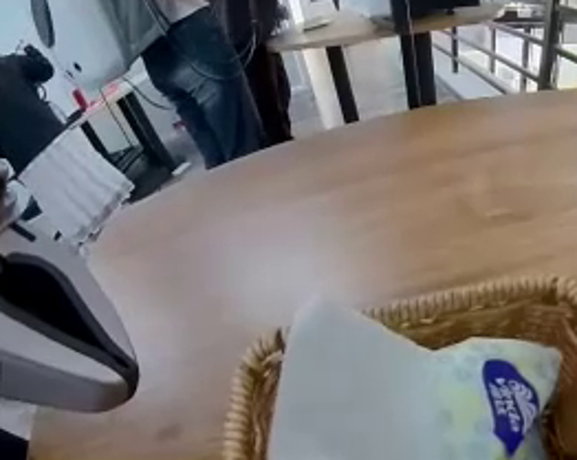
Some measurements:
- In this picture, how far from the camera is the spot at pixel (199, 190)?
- 46.8 cm
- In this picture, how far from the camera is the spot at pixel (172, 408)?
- 23.2 cm
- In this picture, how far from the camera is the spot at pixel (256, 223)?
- 35.2 cm
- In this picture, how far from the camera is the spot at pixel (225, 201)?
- 41.3 cm
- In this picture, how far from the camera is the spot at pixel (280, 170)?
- 41.8 cm
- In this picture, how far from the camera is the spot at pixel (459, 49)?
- 250.4 cm
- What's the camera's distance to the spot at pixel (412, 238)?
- 25.0 cm
